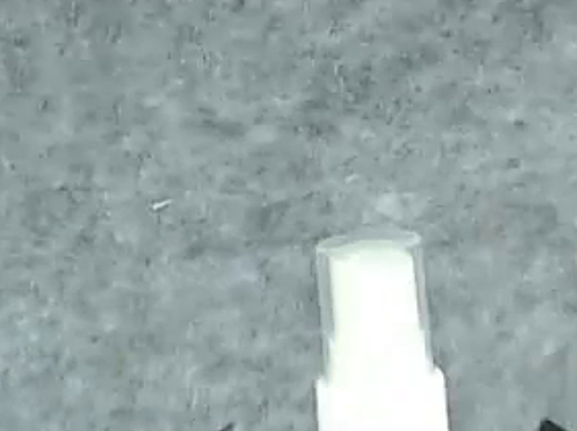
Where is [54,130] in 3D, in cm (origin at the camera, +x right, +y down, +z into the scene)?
(-4.0, -1.5, 16.4)

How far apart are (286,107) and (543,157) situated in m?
0.044

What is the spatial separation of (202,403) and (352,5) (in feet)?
0.248

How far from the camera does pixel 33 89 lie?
163 mm

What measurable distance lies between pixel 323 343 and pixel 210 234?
0.028m

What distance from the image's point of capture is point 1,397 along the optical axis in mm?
174

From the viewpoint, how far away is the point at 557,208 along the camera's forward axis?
0.526ft

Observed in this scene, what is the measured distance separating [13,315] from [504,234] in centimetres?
9.0

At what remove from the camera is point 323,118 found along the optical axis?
16.0cm

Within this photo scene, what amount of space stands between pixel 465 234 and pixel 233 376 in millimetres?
49

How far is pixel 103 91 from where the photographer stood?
0.162m

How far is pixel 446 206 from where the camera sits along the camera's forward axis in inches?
6.35

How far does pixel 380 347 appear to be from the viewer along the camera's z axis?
161 millimetres

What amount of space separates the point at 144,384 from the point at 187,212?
34 mm

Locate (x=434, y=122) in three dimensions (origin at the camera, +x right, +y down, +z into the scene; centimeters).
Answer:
(2.5, -1.6, 15.9)

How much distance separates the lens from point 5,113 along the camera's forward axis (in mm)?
164

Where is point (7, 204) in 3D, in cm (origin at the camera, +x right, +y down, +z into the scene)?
(-5.0, -0.2, 16.6)

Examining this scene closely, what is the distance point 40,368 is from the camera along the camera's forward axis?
0.564ft
